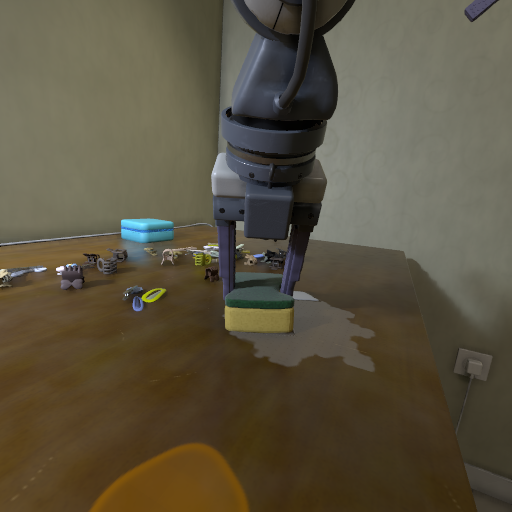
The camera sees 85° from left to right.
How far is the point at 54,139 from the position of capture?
1.919 feet

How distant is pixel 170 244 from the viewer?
0.658 m

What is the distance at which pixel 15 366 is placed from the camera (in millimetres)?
189

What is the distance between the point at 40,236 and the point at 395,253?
2.775ft

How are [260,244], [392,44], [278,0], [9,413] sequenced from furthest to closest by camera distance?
1. [392,44]
2. [260,244]
3. [9,413]
4. [278,0]

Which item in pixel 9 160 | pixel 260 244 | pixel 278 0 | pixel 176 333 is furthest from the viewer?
pixel 260 244

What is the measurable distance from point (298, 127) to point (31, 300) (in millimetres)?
319

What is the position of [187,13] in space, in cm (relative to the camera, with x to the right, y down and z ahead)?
(-21.2, -75.2, 86.3)

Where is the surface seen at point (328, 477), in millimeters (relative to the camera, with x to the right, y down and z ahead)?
(33, 101, 127)

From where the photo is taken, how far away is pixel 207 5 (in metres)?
0.937

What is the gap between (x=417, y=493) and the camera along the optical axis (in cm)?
12.3

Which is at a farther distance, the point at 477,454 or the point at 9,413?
the point at 477,454

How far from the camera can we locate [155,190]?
853 mm

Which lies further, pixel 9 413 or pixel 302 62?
pixel 9 413

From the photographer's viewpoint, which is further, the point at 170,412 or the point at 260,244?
the point at 260,244

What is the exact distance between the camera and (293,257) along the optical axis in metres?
0.252

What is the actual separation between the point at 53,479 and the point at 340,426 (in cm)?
13.9

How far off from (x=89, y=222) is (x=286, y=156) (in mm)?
663

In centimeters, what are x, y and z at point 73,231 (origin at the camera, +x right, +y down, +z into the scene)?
(-42.5, -5.7, 64.9)

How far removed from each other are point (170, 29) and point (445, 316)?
1.193 meters

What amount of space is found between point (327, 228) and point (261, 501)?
916mm

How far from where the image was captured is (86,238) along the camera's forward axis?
2.168ft

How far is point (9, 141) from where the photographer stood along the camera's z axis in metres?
0.518
